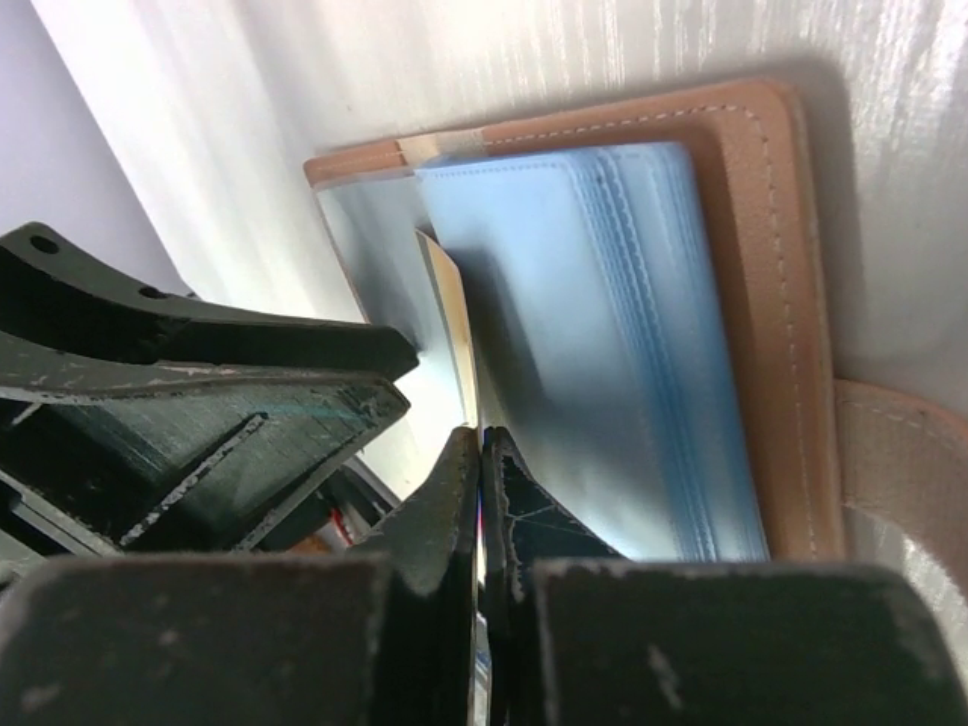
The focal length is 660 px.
[request] how far is the tan strap at <930, 480> away from the gripper tips
[reply] 0.089 m
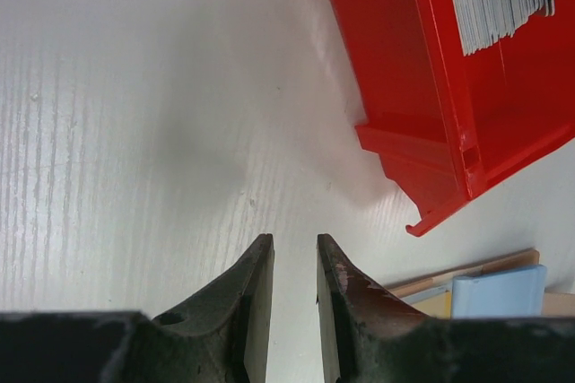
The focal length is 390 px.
[request] how far is the red plastic bin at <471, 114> away from the gripper tips
[reply] 0.080 m
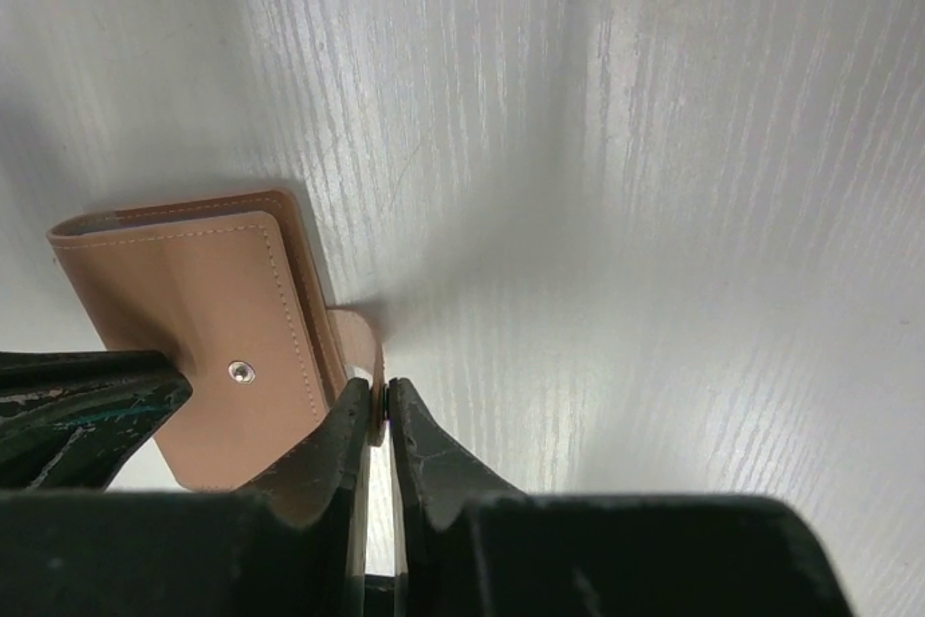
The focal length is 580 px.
[request] how far is the leather at <192, 274> away from the gripper tips
[reply] 0.064 m
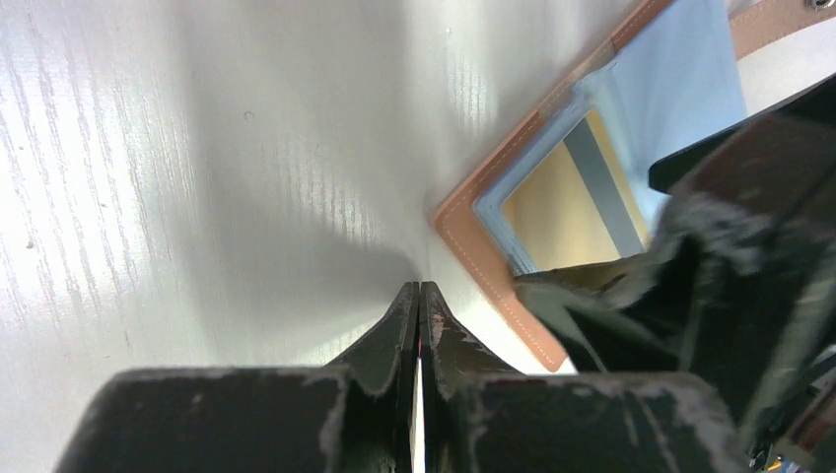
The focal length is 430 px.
[request] how far is the leather at <773, 19> away from the gripper tips
[reply] 0.240 m
